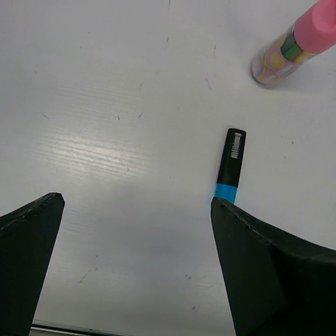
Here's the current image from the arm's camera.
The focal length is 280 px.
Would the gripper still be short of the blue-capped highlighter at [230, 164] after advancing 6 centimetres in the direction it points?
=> Yes
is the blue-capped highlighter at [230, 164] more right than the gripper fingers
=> Yes
